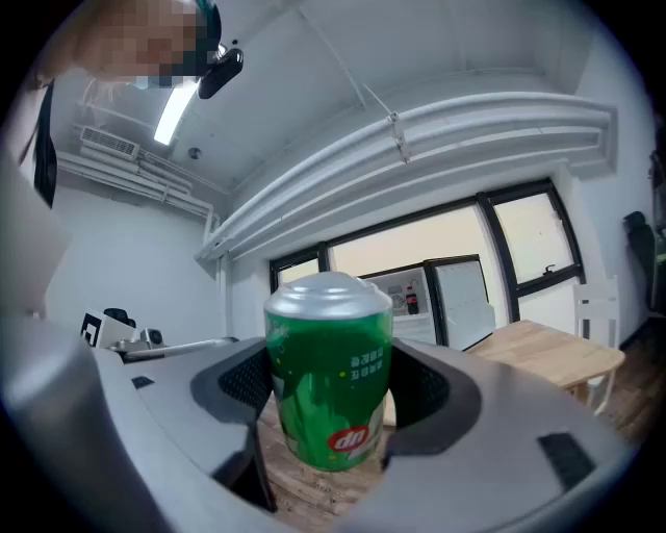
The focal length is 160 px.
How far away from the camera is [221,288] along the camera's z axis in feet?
6.64

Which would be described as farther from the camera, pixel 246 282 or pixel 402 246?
pixel 246 282

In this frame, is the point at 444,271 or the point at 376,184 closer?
the point at 444,271

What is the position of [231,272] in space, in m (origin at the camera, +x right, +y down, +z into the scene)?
(-1.653, 0.152, 2.266)

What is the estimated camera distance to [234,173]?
213.3 cm

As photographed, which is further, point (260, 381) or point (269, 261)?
point (269, 261)

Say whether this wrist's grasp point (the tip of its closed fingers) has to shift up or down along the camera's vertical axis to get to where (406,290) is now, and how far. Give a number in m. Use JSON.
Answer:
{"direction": "down", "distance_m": 0.115}

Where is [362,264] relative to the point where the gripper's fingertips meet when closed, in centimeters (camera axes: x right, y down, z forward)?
(29.7, -3.2, 147.3)

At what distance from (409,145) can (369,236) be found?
919 millimetres

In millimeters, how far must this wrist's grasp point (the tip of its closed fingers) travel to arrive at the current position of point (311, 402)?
45

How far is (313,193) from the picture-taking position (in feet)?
4.04

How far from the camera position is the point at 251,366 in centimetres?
7.1

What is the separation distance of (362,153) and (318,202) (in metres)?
0.61

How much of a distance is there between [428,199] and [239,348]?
4.797 feet

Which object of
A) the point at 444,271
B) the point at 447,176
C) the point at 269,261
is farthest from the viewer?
the point at 269,261

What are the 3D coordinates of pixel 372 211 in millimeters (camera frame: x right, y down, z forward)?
(318, -429, 1264)

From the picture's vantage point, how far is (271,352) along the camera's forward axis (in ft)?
0.27

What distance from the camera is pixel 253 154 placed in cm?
189.8

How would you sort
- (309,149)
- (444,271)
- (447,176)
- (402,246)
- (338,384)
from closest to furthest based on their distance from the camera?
(338,384) → (444,271) → (447,176) → (402,246) → (309,149)

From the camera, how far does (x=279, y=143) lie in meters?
1.82

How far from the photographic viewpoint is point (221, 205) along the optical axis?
234.6cm

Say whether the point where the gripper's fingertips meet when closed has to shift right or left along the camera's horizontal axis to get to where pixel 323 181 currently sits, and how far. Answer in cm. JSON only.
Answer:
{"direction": "left", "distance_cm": 7.9}

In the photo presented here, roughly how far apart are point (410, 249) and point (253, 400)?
1515mm

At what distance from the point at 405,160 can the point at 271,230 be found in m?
1.57

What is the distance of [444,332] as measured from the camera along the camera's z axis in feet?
1.81

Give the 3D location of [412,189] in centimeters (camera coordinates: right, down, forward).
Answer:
(62.7, -58.3, 111.5)
